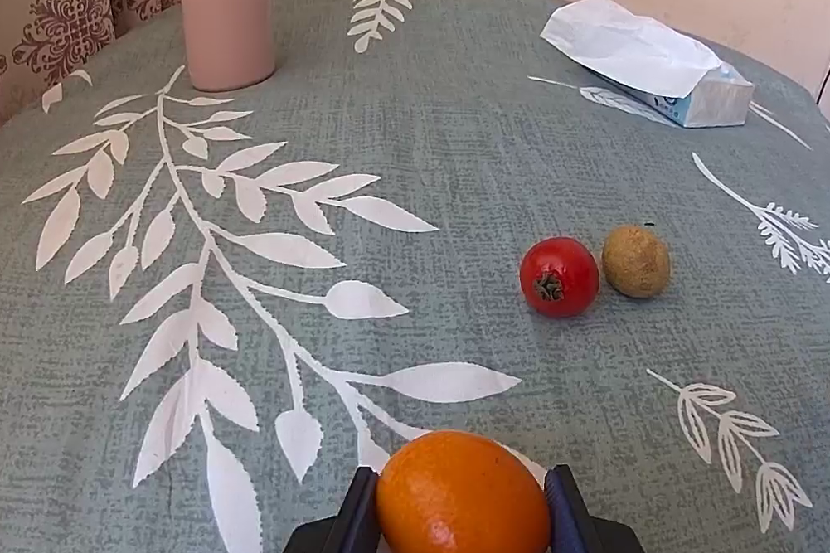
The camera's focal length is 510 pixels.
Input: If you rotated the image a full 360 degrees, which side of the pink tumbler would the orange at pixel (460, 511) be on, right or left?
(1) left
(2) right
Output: 2
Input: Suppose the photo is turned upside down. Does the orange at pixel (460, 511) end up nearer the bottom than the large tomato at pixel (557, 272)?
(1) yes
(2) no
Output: 2
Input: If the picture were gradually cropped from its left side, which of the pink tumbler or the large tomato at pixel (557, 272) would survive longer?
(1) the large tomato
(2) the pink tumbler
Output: 1
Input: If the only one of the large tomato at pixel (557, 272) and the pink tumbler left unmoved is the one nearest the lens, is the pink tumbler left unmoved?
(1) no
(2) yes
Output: 1
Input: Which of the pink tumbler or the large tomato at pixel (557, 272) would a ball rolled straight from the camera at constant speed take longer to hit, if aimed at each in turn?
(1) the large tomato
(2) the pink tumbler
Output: 2
